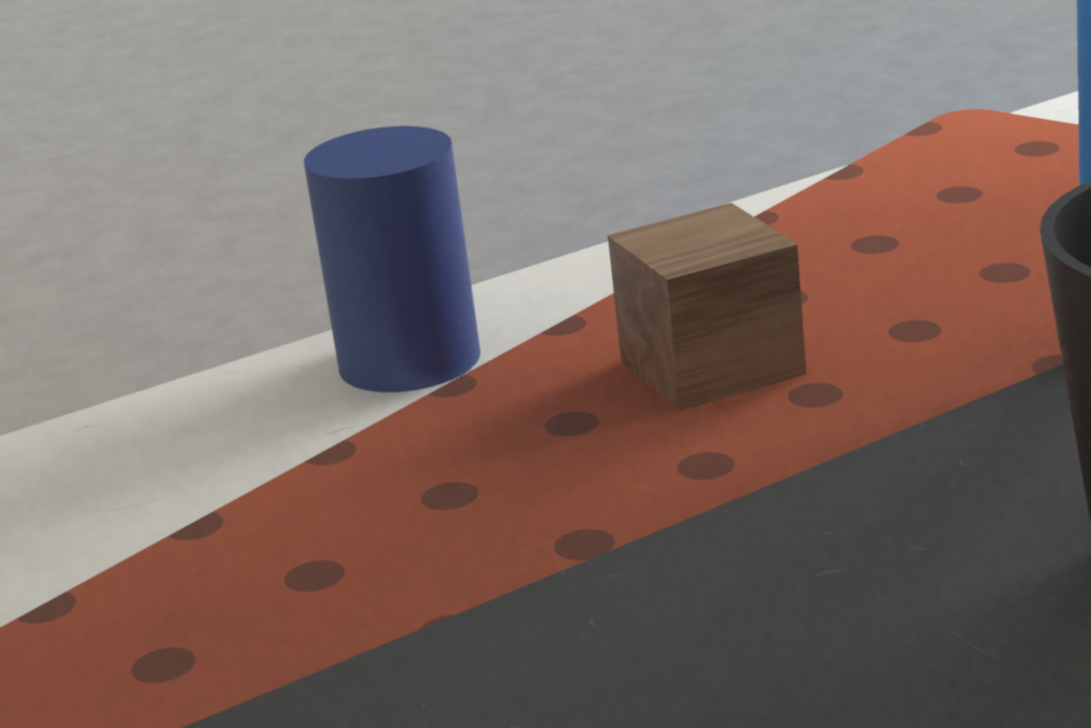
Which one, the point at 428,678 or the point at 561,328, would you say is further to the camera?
the point at 561,328

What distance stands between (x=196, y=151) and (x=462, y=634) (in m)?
3.342

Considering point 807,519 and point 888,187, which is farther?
point 888,187

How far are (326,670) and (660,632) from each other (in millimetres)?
81

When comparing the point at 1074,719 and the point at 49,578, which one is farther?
the point at 49,578

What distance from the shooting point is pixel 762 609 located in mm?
534

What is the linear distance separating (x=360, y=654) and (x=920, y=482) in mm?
155

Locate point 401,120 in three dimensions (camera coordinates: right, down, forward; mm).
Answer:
(-249, -420, 3827)

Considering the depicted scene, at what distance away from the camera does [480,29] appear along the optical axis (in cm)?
427.7

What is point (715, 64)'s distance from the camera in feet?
12.838

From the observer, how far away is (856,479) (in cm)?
58.7

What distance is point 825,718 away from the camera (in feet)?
1.608

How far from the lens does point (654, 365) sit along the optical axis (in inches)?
26.15

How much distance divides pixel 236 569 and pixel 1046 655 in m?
0.219

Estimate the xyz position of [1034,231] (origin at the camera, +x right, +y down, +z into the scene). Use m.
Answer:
(0.164, -0.045, 0.746)

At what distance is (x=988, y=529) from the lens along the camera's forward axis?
55.6cm

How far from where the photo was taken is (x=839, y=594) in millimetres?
536
